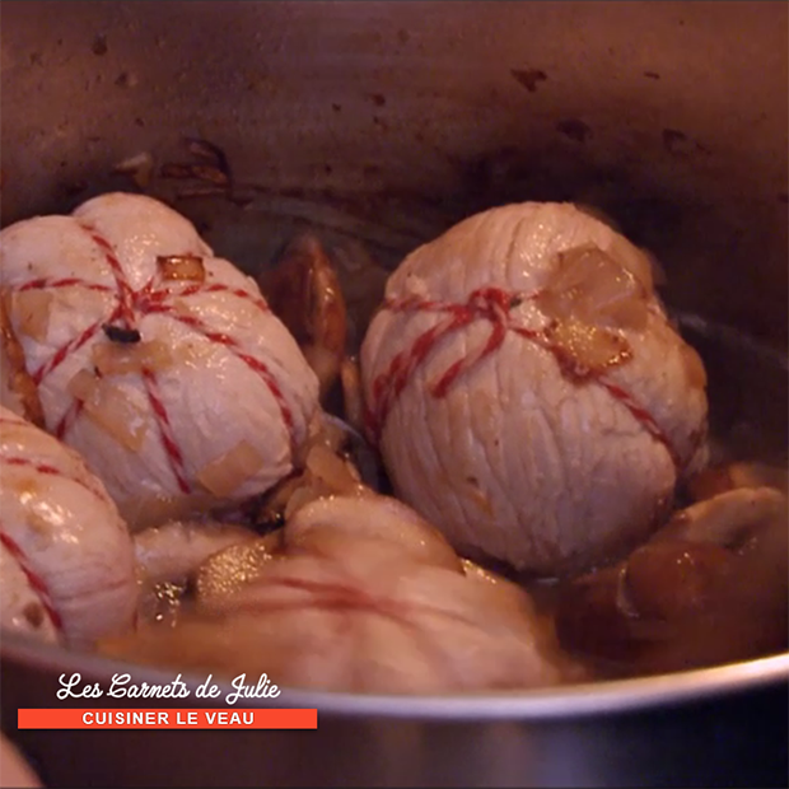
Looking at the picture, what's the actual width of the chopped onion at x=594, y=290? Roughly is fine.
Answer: About 2 centimeters
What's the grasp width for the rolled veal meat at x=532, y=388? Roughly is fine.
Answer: About 8 centimeters
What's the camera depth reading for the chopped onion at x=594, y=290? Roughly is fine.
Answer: About 37 centimeters
